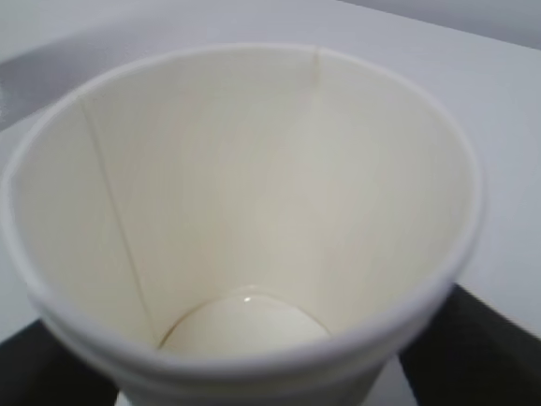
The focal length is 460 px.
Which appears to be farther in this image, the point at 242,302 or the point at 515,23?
the point at 515,23

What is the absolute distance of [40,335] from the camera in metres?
0.08

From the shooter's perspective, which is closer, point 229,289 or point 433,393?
point 433,393

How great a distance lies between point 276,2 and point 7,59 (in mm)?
210

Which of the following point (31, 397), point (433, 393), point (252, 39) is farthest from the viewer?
point (252, 39)

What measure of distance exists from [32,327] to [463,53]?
30.8 cm

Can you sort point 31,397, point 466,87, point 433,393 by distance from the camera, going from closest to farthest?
point 31,397 → point 433,393 → point 466,87

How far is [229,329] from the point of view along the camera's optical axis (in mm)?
145

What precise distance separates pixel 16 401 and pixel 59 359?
0.01 metres

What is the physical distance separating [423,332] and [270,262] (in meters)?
0.06

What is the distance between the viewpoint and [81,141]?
3.75 inches

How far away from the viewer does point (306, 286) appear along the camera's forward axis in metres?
0.14

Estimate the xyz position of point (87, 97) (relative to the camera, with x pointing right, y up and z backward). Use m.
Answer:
(-0.037, 0.021, -0.093)

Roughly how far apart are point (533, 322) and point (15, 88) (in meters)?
0.28

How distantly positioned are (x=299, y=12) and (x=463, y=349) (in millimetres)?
333

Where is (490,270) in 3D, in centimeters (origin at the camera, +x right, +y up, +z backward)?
(7.9, -2.4, -16.6)

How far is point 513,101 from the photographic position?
0.26 metres

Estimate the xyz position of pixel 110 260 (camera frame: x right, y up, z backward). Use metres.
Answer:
(-0.038, -0.014, -0.109)

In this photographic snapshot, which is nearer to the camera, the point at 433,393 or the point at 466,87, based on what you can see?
the point at 433,393

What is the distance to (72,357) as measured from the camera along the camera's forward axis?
85mm

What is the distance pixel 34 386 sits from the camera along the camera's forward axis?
0.07 meters

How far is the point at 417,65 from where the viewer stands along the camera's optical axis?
29.4 cm

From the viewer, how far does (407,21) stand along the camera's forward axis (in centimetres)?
35.2
